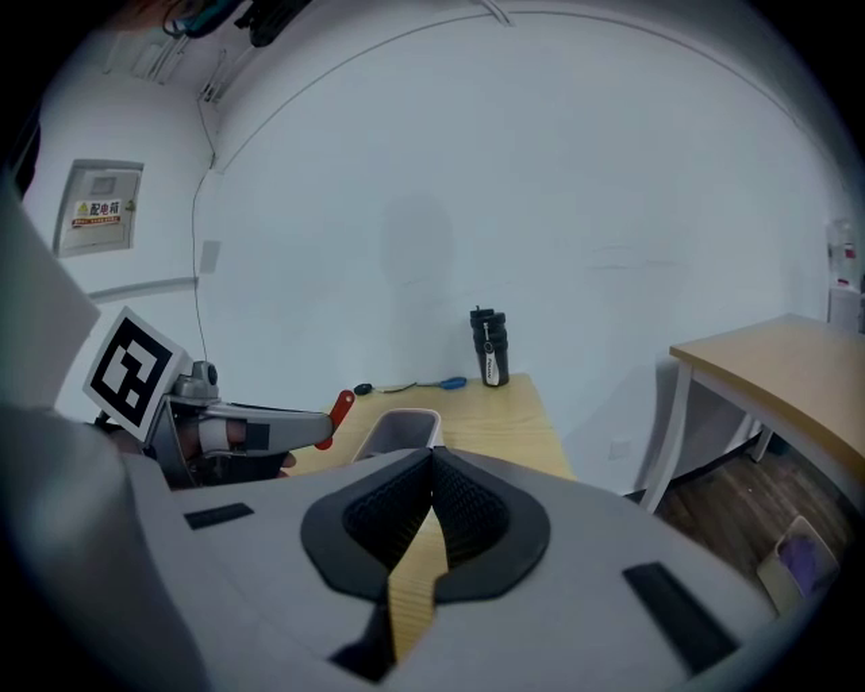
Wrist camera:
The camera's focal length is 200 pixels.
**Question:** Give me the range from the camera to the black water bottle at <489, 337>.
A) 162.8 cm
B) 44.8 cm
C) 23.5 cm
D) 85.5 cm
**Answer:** B

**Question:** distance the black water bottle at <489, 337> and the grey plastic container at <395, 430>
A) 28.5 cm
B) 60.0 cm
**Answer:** A

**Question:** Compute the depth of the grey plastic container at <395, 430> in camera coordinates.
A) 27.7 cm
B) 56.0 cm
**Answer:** A

